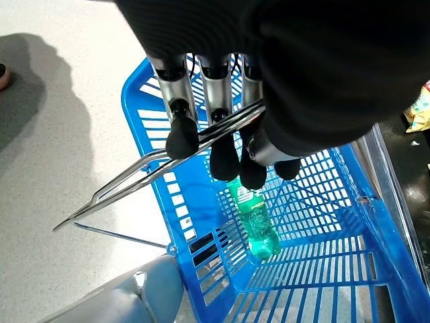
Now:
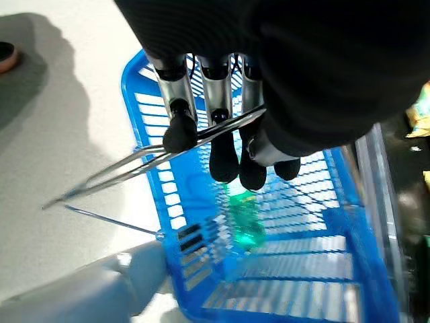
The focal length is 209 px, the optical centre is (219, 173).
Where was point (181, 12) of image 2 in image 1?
on the gripper
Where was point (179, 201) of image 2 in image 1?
[187, 212]
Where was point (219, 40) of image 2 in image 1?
on the gripper
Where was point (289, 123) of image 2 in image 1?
on the gripper
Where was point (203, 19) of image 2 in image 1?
on the gripper
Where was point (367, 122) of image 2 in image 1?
on the gripper
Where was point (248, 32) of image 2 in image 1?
on the gripper
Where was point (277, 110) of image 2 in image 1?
on the gripper
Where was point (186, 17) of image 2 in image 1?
on the gripper
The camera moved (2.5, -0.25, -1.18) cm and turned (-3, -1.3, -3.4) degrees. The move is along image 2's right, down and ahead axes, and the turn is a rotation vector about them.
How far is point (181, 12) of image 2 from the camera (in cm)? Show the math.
Same point in image 1: it moves with the camera, so can't triangulate
Depth: about 6.0 cm
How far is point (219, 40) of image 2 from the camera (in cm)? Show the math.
Same point in image 1: it moves with the camera, so can't triangulate
Depth: about 6.7 cm
